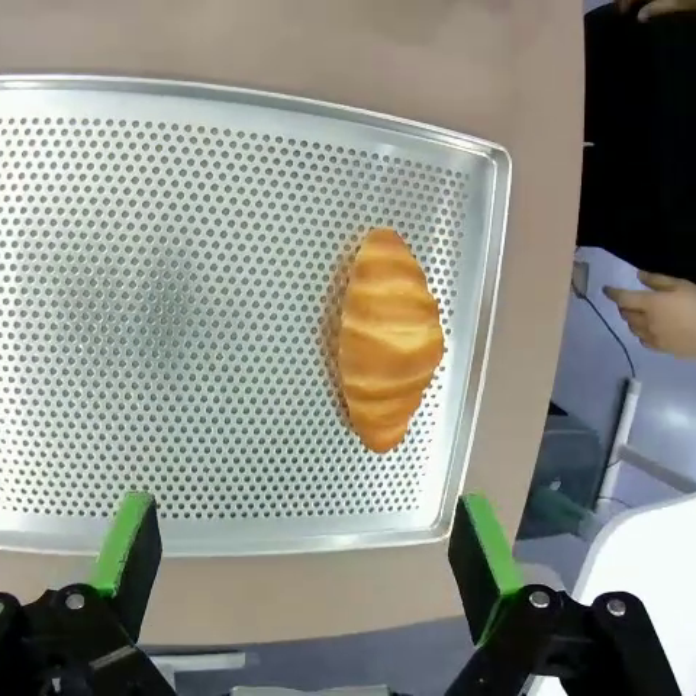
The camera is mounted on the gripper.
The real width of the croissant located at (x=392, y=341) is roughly 0.06 m.
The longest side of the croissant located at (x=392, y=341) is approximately 0.14 m.
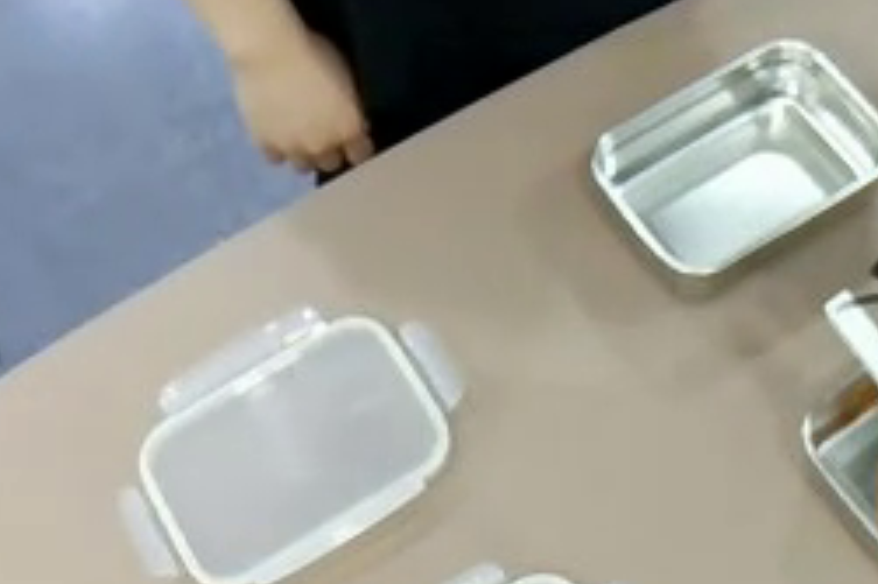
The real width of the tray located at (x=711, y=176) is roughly 0.12 m.
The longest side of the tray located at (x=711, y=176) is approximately 0.18 m.
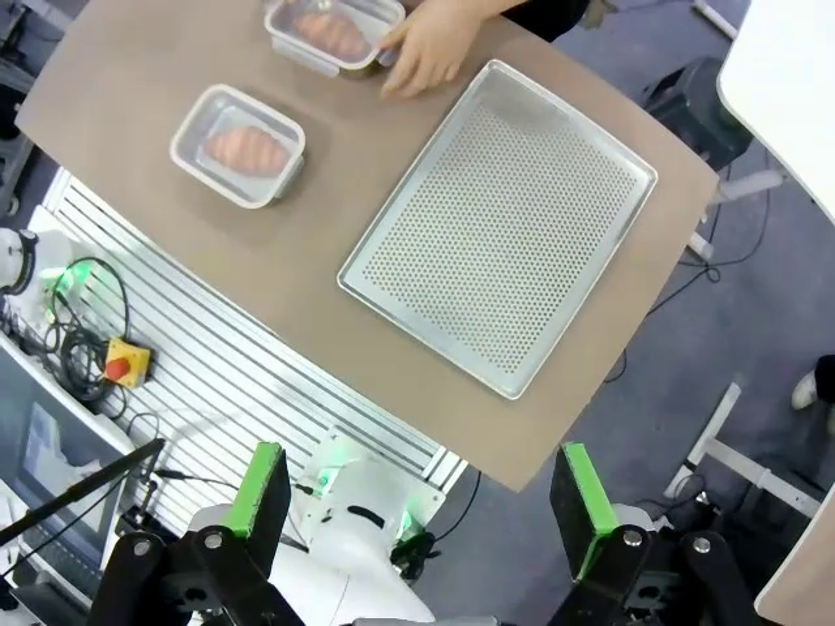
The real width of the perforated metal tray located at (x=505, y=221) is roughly 0.31 m.
